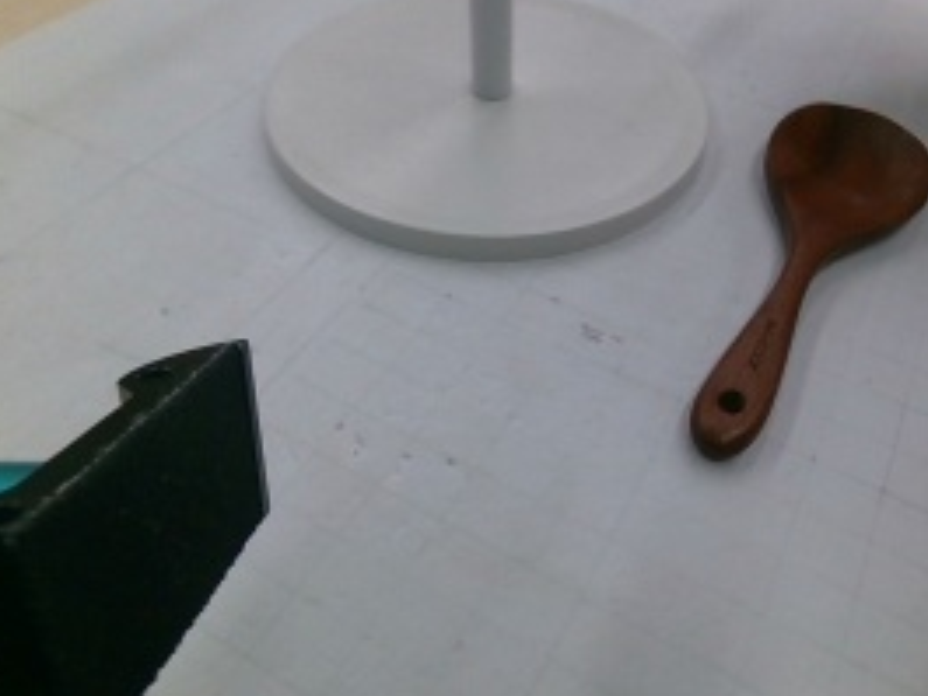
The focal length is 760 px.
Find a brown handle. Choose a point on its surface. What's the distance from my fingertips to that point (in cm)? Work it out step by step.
Where the fingertips would meet: at (614, 382), depth: about 11.4 cm
Brown handle: at (737, 393), depth: about 25.5 cm
Forward = object depth - fingertip depth = 25.5 - 11.4 = 14.1 cm
Right of the fingertips: about 5.3 cm
Down from the fingertips: about 1.3 cm
Total distance = sqrt(forward^2 + right^2 + down^2) = sqrt(14.1^2 + 5.3^2 + 1.3^2) = 15.1 cm
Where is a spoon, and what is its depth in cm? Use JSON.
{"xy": [852, 169], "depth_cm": 34.3}
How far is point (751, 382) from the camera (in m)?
0.258
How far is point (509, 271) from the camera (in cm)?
30.4
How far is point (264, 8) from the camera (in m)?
0.429
